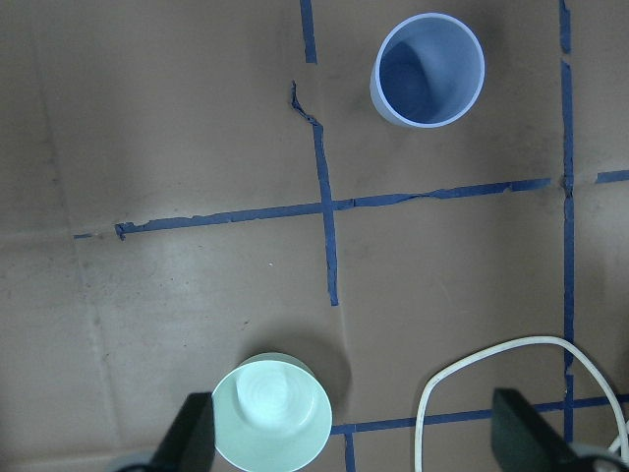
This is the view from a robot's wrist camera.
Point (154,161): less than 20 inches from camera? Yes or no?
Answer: Yes
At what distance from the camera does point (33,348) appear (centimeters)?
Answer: 46.3 centimeters
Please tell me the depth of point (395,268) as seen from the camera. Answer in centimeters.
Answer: 45.5 centimeters
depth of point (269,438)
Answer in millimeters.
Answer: 478 millimeters
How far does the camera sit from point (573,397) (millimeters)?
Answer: 483 millimeters
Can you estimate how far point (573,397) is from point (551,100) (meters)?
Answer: 0.310 meters
